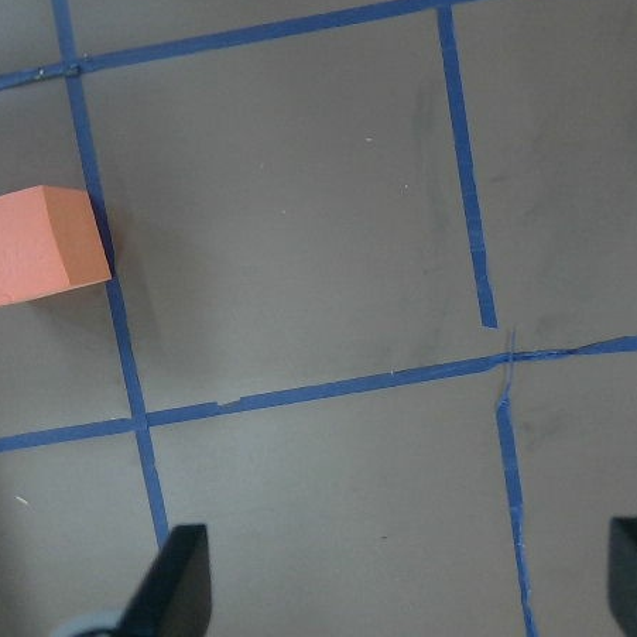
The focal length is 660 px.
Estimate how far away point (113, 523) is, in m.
0.449
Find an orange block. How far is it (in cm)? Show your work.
Location: (28, 245)
Endpoints: (14, 192), (42, 295)
Span in the image = sqrt((42 - 14)^2 + (295 - 192)^2) = 107 px
Real span: about 6.0 cm
Distance = focal length * real span / span in the image = 660 * 6.0 / 107 = 37.0 cm
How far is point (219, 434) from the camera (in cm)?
44.2
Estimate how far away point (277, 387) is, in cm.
43.8
